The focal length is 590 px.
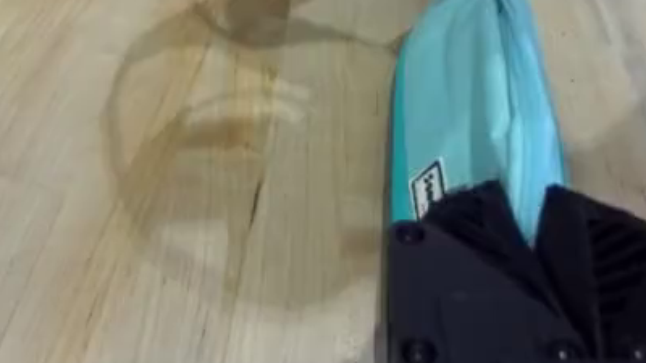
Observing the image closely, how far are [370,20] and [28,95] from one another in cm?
21.4

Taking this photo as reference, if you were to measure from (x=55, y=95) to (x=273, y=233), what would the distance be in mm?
156

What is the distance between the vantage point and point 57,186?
307 mm

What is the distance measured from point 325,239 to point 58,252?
0.122 metres

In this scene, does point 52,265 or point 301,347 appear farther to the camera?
point 52,265

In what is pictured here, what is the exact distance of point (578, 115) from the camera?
1.142 feet

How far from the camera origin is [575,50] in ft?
1.264

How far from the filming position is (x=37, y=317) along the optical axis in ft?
0.869

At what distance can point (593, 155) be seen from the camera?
0.328m

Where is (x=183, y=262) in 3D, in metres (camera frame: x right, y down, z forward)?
(-0.064, 0.037, 0.282)

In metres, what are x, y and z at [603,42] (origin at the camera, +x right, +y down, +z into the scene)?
(0.197, -0.097, 0.393)

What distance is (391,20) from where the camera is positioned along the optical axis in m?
0.399

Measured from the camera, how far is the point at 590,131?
0.340 meters

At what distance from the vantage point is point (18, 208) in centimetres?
29.8

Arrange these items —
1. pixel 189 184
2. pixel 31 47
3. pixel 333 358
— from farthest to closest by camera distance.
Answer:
pixel 31 47 > pixel 189 184 > pixel 333 358

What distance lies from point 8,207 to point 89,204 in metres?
0.037

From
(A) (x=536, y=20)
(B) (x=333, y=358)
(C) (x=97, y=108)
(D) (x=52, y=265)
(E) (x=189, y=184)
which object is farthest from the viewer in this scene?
(A) (x=536, y=20)

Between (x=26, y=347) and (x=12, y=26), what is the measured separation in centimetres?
21.8

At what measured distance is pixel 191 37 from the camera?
38.0 cm

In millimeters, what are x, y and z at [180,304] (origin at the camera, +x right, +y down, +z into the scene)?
(-62, 54, 269)

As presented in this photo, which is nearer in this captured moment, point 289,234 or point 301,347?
point 301,347

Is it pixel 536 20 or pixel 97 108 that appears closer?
pixel 97 108

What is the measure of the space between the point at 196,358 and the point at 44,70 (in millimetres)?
206
